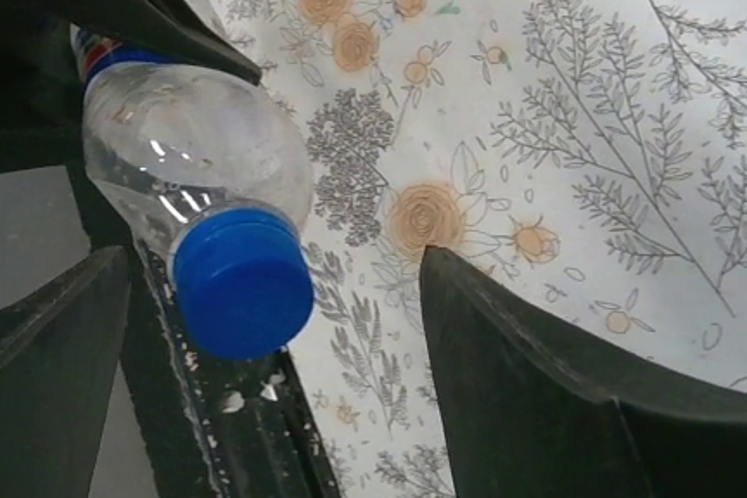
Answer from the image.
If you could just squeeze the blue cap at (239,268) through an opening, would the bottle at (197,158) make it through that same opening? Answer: No
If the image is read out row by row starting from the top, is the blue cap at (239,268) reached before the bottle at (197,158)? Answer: No
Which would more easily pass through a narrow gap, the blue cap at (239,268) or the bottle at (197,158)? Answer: The blue cap
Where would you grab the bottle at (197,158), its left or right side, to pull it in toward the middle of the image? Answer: Right
